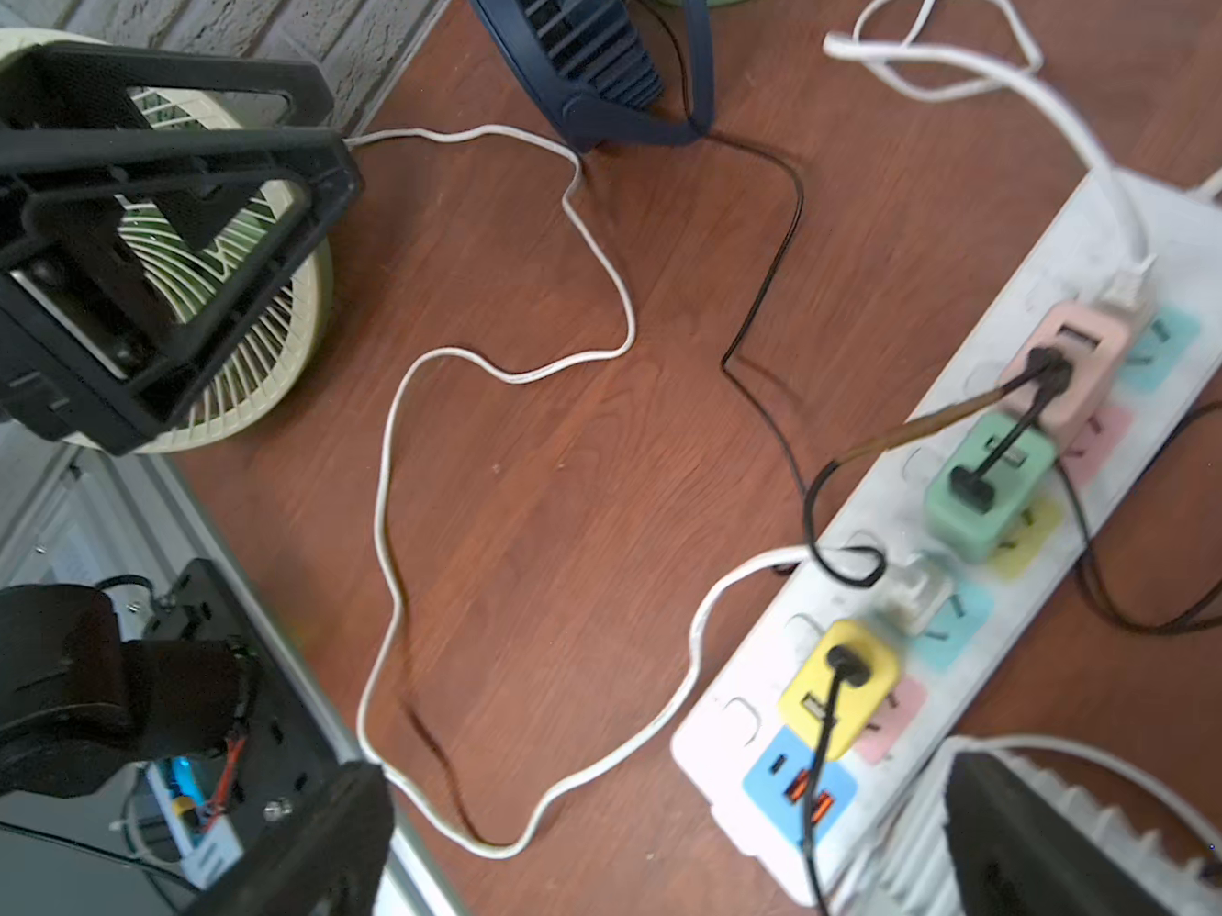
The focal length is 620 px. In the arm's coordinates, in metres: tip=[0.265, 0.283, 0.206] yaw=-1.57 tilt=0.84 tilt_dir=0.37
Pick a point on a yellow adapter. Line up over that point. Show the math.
Yellow adapter: pixel (801, 703)
Where the gripper would land: (827, 721)
Offset right in the picture ≈ -0.010 m
Offset up in the picture ≈ 0.004 m
Picture right, in the arm's axes = (cos(yaw), sin(yaw)) = (cos(-1.57), sin(-1.57)) = (0.001, -1.000)
Picture up, in the arm's axes = (-sin(yaw), cos(yaw)) = (1.000, 0.001)
Move = offset right × picture right + offset up × picture up = -0.010 × (0.001, -1.000) + 0.004 × (1.000, 0.001) = (0.004, 0.010) m
Goal = tip + move = (0.265, 0.283) + (0.004, 0.010) = (0.269, 0.293) m
Length of the move = √(0.004² + 0.010²) = 0.011 m
Lined up before the move (within 0.02 m)? 0.011 < 0.02, so yes
